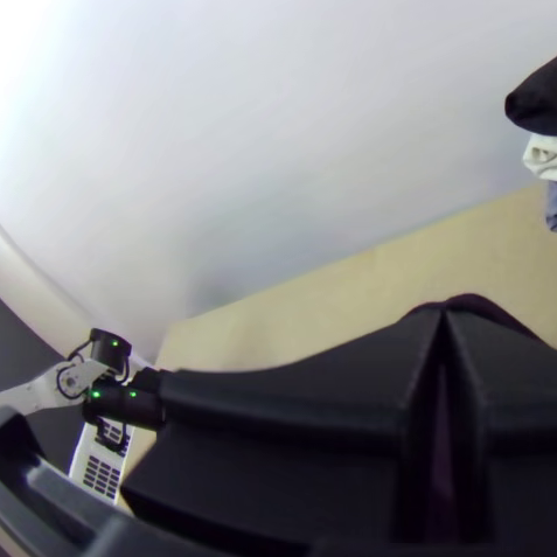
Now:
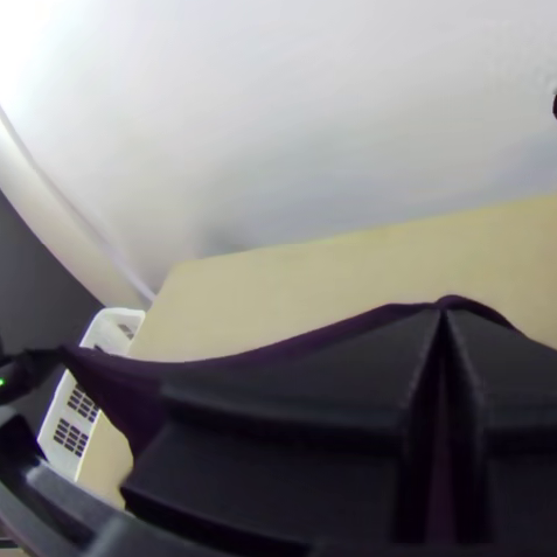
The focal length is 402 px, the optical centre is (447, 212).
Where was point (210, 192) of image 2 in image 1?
[196, 249]
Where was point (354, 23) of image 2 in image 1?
[316, 70]
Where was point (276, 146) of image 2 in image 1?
[255, 194]
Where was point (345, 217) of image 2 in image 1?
[329, 252]
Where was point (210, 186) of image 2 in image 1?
[196, 243]
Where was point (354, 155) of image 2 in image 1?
[330, 192]
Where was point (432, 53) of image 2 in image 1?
[389, 86]
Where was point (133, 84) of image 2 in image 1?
[110, 153]
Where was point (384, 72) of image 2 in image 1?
[349, 110]
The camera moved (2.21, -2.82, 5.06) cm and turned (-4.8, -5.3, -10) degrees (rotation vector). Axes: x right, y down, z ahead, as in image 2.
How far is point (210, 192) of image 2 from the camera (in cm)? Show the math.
In image 1: (196, 249)
Lens distortion: too large to triangulate
Estimated depth ≈ 68.5 cm
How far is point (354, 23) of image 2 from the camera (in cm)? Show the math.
In image 1: (316, 70)
Lens distortion: too large to triangulate
Estimated depth ≈ 44.7 cm
